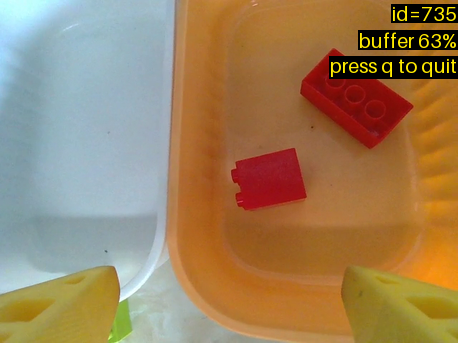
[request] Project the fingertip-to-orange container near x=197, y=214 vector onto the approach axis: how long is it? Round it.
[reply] 0.08 m
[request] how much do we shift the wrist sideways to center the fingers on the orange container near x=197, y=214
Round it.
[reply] 0.02 m left
